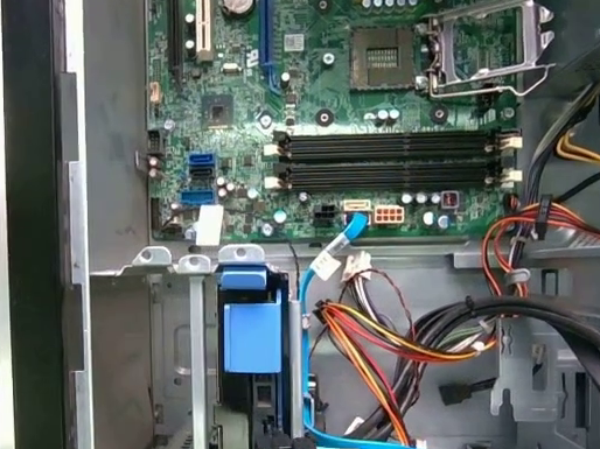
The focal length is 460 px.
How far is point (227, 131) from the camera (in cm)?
31.4
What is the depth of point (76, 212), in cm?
16.9
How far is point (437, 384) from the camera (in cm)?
32.6
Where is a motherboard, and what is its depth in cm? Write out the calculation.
Pixel: (295, 117)
Edge pixels: (148, 118), (517, 118)
Span in pixels = 517 − 148 = 369 px
Real span ≈ 24.7 cm
Depth = focal length × real span ÷ span in pixels = 460 × 24.7 ÷ 369 = 30.8 cm
